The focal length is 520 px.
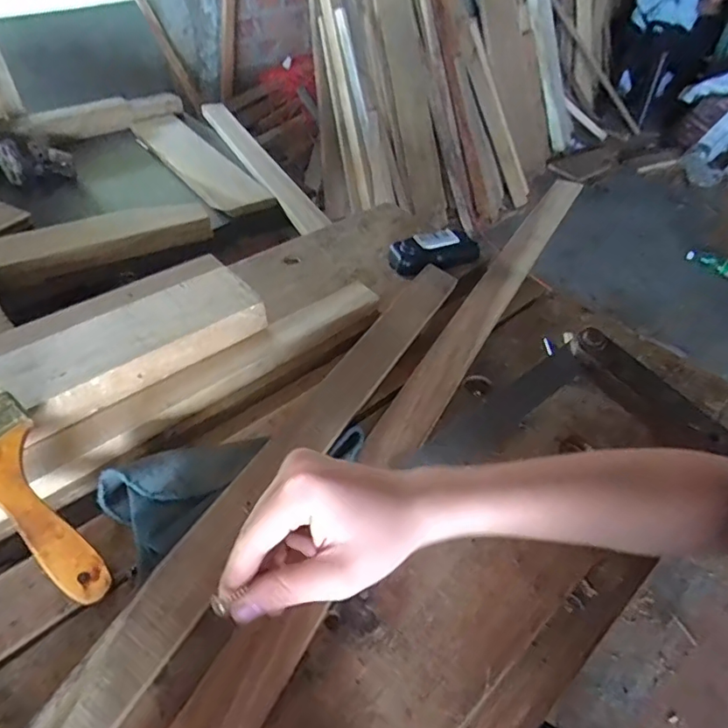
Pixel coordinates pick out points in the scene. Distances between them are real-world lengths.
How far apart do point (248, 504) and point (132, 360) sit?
156 millimetres

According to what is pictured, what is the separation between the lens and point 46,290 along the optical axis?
67.6cm

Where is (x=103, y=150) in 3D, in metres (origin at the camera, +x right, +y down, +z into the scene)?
(-0.498, -0.409, 0.993)

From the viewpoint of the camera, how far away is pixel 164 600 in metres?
0.312

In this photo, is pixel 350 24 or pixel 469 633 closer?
pixel 469 633

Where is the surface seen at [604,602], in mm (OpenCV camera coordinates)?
(169, 168, 365)

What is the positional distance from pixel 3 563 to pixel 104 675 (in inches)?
5.33

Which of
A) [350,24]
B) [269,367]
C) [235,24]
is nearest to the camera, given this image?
[269,367]

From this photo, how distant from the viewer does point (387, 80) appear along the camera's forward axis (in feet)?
6.458

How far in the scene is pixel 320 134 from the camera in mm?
2128

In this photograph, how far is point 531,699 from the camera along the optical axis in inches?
12.65

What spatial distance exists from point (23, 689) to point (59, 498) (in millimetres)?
131

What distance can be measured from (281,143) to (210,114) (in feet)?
4.043

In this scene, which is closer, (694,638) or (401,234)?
(401,234)

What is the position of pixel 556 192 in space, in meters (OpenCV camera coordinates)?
(0.274, -0.244, 0.741)

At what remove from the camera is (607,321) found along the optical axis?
0.544m

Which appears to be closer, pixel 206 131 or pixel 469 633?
pixel 469 633

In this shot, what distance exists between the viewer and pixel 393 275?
0.606 m

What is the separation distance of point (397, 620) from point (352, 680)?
4.5 centimetres

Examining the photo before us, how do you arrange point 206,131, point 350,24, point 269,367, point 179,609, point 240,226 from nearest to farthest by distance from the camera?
point 179,609
point 269,367
point 240,226
point 206,131
point 350,24

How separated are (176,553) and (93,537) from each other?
79mm

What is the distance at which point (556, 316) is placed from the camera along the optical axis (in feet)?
1.836

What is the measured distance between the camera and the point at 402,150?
2.109 metres
